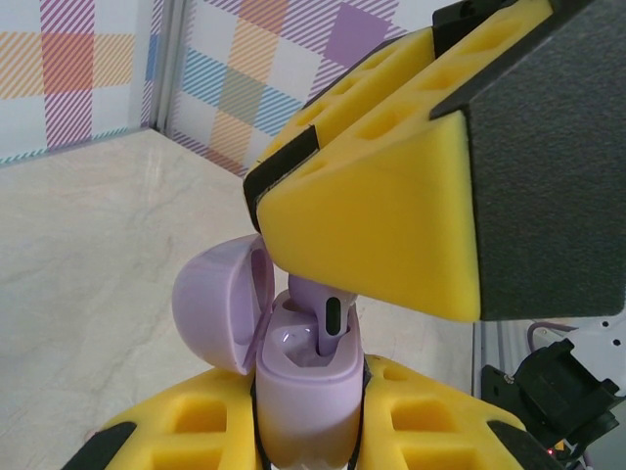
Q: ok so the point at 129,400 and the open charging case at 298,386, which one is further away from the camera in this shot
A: The point at 129,400.
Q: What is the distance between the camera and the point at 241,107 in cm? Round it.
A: Approx. 77 cm.
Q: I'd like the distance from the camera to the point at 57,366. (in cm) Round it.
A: Approx. 35 cm.
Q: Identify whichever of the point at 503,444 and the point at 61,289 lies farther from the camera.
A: The point at 61,289.
